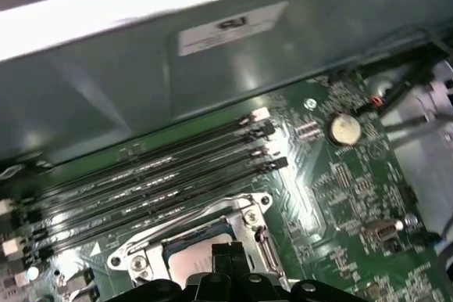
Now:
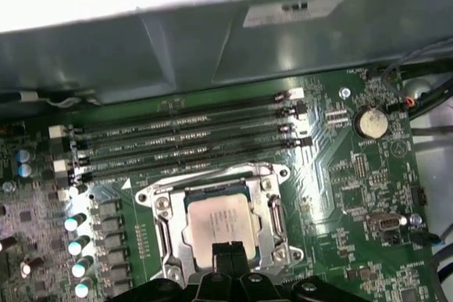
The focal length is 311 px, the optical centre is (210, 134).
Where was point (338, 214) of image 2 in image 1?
[332, 232]
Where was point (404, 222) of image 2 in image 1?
[400, 226]
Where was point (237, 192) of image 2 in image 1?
[219, 233]
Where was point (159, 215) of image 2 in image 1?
[138, 277]
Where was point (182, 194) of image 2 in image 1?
[159, 247]
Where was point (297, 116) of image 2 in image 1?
[266, 138]
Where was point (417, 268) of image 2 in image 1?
[425, 272]
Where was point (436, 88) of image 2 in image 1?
[398, 81]
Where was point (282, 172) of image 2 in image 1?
[263, 200]
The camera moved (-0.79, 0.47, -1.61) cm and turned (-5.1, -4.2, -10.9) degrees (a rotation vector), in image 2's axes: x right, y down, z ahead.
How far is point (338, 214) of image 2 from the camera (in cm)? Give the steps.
In image 1: (332, 232)
Lens distortion: small
Without the rotation = (332, 232) rotated by (5.1, 4.2, 10.9) degrees = (337, 228)
Disparity in y = 228 − 214 = 14 px
Pixels from centre = 228 − 134 = 94 px
Depth = (focal length × move down − pixels from centre × move ahead) ÷ disparity = (311 × 0.47 − 94 × (-1.61)) ÷ 14 = (146.17 − (-151.34)) ÷ 14 = 297.51 ÷ 14 = 21.3 cm
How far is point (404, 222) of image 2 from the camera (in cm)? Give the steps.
In image 1: (400, 226)
Lens distortion: small
Without the rotation = (400, 226) rotated by (5.1, 4.2, 10.9) degrees = (408, 237)
Disparity in y = 237 − 222 = 15 px
Pixels from centre = 237 − 134 = 103 px
Depth = (focal length × move down − pixels from centre × move ahead) ÷ disparity = (311 × 0.47 − 103 × (-1.61)) ÷ 15 = (146.17 − (-165.83)) ÷ 15 = 312 ÷ 15 = 20.8 cm
